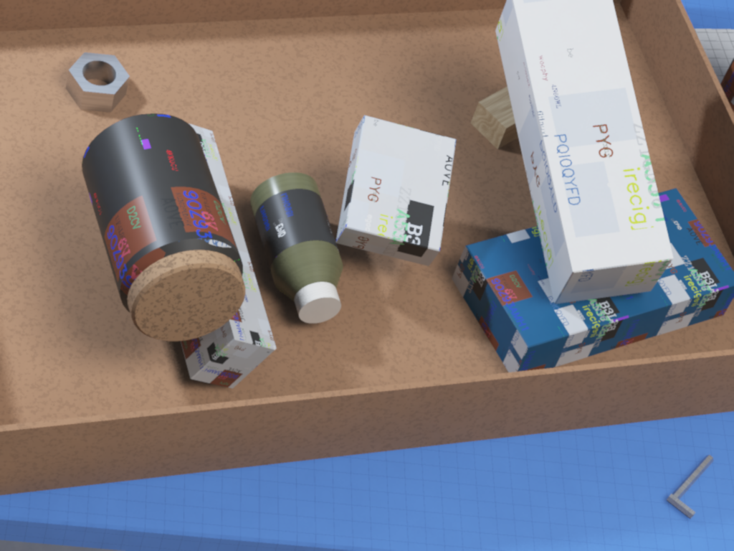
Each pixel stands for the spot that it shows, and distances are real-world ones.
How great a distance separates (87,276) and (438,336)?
0.249 metres

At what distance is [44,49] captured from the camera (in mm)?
1643

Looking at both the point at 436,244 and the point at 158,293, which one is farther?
the point at 436,244

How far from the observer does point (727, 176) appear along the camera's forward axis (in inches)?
65.61

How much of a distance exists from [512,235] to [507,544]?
0.233m

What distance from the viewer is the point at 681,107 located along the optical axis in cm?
172.8

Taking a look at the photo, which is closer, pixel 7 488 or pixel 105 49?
pixel 7 488

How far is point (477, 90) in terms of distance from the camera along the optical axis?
5.631 feet

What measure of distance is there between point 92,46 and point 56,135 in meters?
0.094

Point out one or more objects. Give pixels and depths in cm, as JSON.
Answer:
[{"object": "jar", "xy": [163, 227], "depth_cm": 140.3}]

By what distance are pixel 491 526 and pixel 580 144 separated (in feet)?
0.881

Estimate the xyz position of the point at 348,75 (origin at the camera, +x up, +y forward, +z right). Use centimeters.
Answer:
(15.3, 169.6, -1.4)

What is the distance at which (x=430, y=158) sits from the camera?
1.556m

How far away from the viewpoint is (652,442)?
1.549 metres

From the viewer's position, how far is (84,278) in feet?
4.996

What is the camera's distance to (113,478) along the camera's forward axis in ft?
4.685

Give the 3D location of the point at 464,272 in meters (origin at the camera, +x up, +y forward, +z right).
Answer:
(0.002, 1.575, 0.069)

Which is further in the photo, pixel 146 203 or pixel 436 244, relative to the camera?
pixel 436 244
